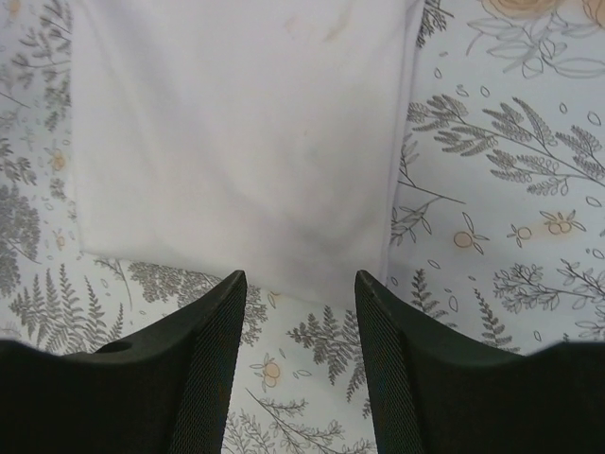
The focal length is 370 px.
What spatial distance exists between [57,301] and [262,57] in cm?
26.8

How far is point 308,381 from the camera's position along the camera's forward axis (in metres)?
0.225

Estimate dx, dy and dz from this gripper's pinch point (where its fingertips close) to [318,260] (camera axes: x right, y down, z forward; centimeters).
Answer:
(1.0, -0.3, 6.1)

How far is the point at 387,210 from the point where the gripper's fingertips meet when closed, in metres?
0.071

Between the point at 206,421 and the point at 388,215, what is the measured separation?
0.446 ft

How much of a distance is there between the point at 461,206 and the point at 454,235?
0.049 feet

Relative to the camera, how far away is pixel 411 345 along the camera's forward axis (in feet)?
0.249

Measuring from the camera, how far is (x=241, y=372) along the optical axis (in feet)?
0.801

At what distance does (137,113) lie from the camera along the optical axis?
230 millimetres

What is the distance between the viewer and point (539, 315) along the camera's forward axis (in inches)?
6.92

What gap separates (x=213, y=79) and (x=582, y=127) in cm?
18.7

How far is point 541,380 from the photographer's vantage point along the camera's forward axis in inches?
1.48

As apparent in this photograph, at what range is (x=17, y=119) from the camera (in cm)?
32.1

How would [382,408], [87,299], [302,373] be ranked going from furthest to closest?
[87,299], [302,373], [382,408]

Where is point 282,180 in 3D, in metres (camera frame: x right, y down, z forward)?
(-0.011, -0.028, 0.201)

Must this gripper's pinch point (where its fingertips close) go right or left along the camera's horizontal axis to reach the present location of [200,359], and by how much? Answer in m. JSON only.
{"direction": "left", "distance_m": 0.022}

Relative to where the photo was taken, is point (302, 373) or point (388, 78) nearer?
point (388, 78)

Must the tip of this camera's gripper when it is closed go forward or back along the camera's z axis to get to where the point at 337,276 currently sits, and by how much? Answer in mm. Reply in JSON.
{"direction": "forward", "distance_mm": 59}

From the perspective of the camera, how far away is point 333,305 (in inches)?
8.50

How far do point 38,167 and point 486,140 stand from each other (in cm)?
34.3

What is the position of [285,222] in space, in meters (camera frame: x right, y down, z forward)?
(-0.009, -0.005, 0.205)

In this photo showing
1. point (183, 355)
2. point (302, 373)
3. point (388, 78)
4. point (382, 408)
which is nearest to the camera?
point (183, 355)

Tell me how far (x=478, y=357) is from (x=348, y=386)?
16.4 centimetres

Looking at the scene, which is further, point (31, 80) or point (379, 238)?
point (31, 80)

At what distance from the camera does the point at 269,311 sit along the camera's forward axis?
233 millimetres

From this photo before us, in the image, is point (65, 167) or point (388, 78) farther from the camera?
point (65, 167)

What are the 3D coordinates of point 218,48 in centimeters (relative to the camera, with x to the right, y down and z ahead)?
(-4.7, -10.3, 20.8)
